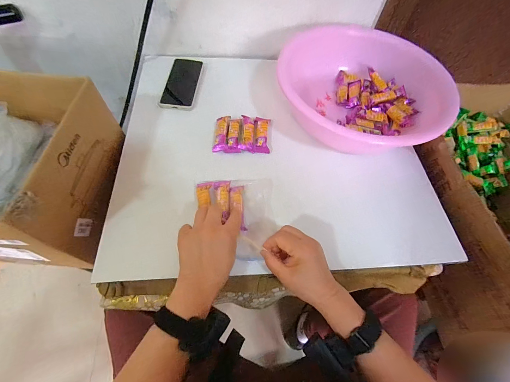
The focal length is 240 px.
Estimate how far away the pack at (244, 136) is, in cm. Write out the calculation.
Edge pixels: (214, 133), (269, 133)
Real size: about 11.4 cm
Size in the image = 269 - 214 = 55 px
Depth = focal length * real size / size in the image = 240 * 11.4 / 55 = 49.7 cm
